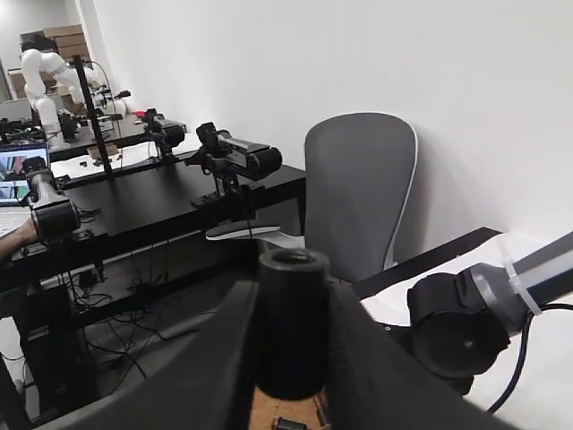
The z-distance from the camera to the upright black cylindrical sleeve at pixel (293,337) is 10.3 centimetres.
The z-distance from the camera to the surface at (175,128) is 207.1 centimetres.
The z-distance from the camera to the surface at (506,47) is 88.7 centimetres.
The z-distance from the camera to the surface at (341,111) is 140.1 centimetres.
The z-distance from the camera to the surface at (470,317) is 36.5 centimetres.
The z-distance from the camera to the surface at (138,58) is 335.3 centimetres.
